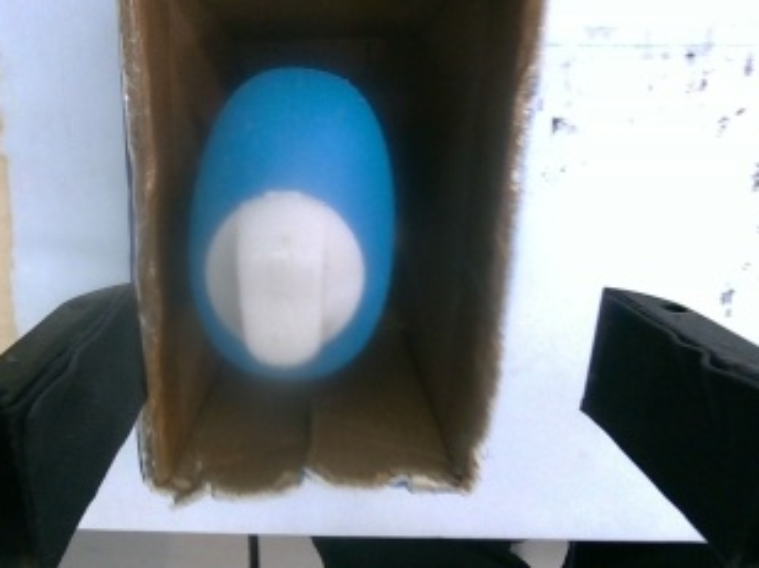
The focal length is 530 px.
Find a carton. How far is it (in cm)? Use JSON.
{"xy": [426, 40], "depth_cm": 23.0}
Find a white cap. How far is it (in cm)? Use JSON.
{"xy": [286, 256], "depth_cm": 11.9}
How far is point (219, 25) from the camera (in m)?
0.225
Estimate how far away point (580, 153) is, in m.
0.291
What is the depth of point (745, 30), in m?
0.277
